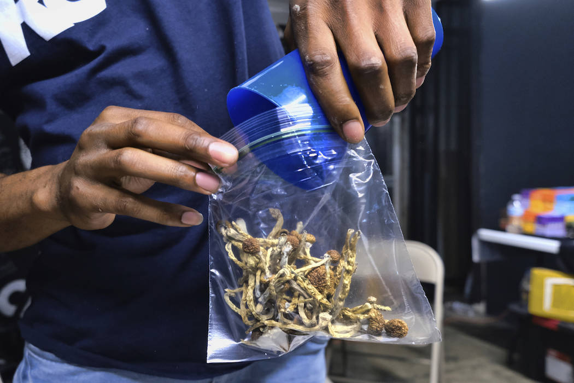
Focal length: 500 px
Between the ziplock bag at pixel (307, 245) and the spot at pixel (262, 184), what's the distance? 0.059 meters
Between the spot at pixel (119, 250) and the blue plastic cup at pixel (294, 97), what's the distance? 0.232 meters
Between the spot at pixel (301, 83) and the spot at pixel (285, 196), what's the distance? 0.091 meters
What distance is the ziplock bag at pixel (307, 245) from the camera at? 0.385 meters
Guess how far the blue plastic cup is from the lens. 0.338 meters
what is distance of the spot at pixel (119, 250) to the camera 0.459 meters
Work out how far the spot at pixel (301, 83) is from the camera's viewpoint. 0.341 meters
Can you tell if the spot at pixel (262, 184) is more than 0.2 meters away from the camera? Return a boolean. True
